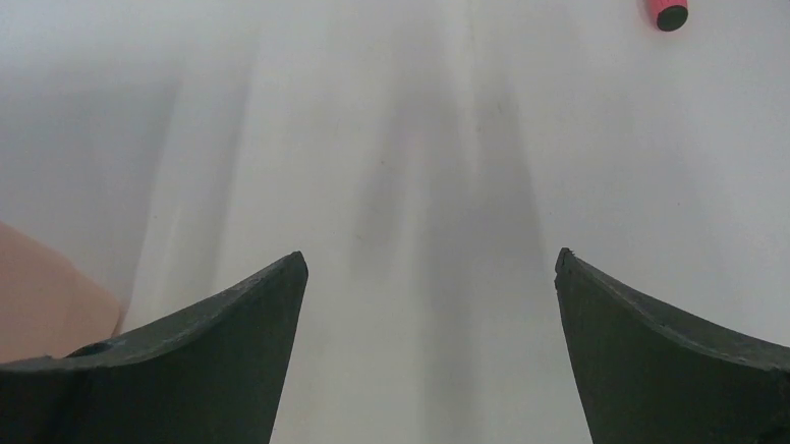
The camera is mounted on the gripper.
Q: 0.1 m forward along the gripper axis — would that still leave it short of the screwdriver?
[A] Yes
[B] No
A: A
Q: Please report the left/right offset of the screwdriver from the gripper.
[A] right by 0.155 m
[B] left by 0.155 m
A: A
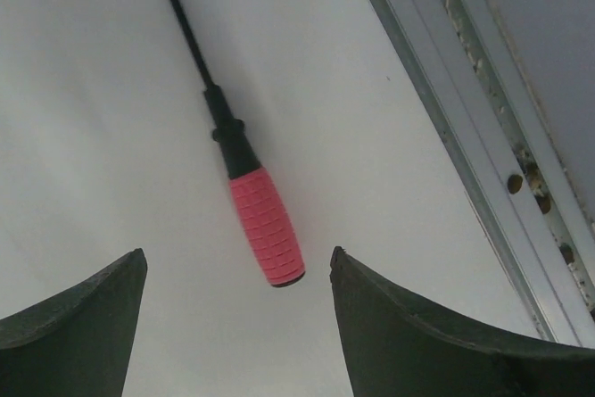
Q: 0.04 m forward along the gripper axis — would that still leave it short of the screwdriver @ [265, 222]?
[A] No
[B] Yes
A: A
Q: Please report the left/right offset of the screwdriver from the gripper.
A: right by 0.013 m
